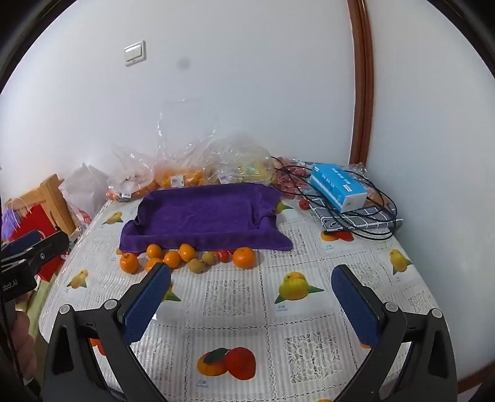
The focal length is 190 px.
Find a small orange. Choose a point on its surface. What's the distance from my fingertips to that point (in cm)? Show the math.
Where the fingertips would meet: at (252, 262), depth ≈ 12.9 cm
Small orange: at (243, 257), depth ≈ 33.4 cm
Forward = object depth - fingertip depth = 33.4 - 12.9 = 20.5 cm
Right of the fingertips ≈ -1.6 cm
Down from the fingertips ≈ 4.7 cm
Straight-line distance = √(forward² + right² + down²) = √(20.5² + (-1.6)² + 4.7²) = 21.1 cm
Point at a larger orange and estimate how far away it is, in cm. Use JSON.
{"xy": [129, 263], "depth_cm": 31.6}
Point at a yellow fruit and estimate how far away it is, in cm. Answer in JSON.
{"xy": [196, 265], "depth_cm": 32.9}
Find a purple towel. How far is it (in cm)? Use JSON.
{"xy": [225, 216], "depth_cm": 46.8}
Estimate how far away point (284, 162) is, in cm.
61.8
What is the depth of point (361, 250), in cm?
35.4
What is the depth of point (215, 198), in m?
0.54
